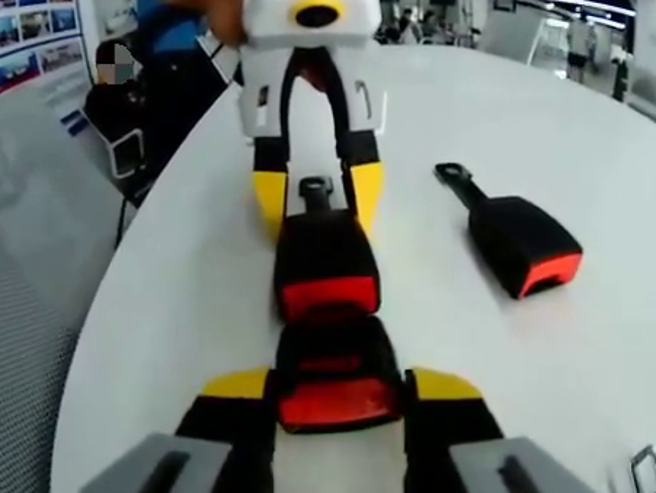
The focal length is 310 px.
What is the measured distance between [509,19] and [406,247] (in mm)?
1643

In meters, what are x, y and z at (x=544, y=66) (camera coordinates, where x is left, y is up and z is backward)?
(-3.803, 3.130, -3.679)

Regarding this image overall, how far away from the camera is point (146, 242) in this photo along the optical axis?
229 millimetres

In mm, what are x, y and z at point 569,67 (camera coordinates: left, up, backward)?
(-4185, 3059, -3376)

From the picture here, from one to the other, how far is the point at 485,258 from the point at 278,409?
14.8 cm

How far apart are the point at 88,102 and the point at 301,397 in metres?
2.065

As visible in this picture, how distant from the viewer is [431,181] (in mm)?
251

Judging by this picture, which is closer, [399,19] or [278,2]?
[278,2]

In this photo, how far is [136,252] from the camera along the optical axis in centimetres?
22.0

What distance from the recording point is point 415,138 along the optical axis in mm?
324

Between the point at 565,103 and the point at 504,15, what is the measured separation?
1.140 meters

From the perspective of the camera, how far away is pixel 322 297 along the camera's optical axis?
0.138 metres

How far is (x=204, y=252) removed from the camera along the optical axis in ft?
0.690

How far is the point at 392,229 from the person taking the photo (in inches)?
8.17

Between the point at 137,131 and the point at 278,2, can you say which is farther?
the point at 137,131

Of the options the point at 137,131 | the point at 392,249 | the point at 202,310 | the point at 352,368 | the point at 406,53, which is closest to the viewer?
the point at 352,368

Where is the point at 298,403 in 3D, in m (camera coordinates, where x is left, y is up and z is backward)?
(0.011, -0.058, -0.102)

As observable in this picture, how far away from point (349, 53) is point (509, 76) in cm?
79.2

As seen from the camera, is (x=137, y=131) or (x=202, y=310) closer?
(x=202, y=310)

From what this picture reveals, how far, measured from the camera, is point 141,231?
242 mm

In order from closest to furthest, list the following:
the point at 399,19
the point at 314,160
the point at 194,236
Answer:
the point at 194,236 → the point at 314,160 → the point at 399,19

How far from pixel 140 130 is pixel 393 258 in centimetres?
173.1

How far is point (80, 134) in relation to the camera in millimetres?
1286
